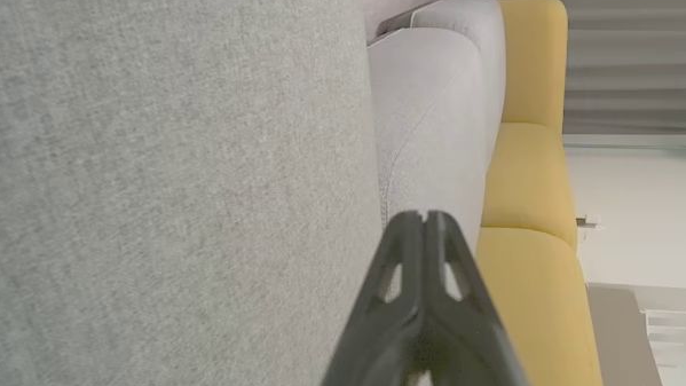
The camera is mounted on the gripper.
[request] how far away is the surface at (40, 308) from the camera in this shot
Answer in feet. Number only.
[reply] 0.5
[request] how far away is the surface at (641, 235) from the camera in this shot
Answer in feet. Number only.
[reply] 6.4
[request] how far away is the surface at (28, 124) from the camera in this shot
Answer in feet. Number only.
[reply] 0.5
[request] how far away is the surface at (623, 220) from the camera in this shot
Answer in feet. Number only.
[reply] 6.7
